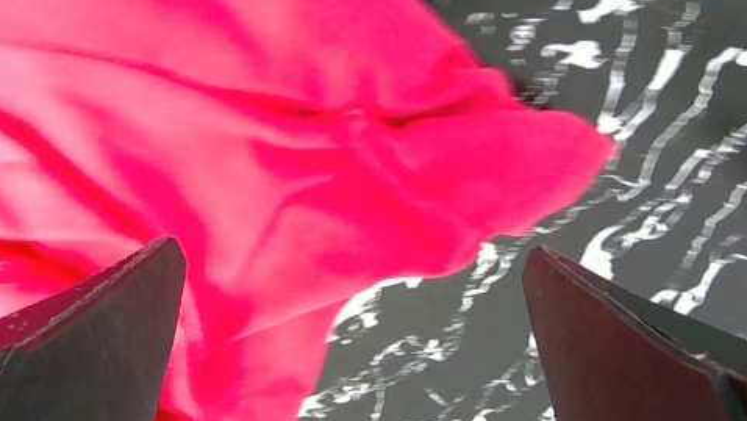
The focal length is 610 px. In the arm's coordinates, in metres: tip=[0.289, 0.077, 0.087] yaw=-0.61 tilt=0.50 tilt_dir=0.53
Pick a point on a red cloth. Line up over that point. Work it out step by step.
Red cloth: at (127, 41)
Spot straight below the gripper: (307, 166)
Error right in the image ≈ -0.051 m
Error up in the image ≈ 0.044 m
Image right, in the arm's axes = (cos(yaw), sin(yaw)) = (cos(-0.61), sin(-0.61)) = (0.820, -0.573)
Image up, in the arm's axes = (-sin(yaw), cos(yaw)) = (0.573, 0.820)
Move = error right × image right + error up × image up = -0.051 × (0.820, -0.573) + 0.044 × (0.573, 0.820) = (-0.017, 0.065) m
Target = tip + move = (0.289, 0.077) + (-0.017, 0.065) = (0.272, 0.142) m
Distance to move = √((-0.017)² + 0.065²) = 0.067 m
Lined up before the move (within 0.02 m)? 0.067 ≥ 0.02, so no
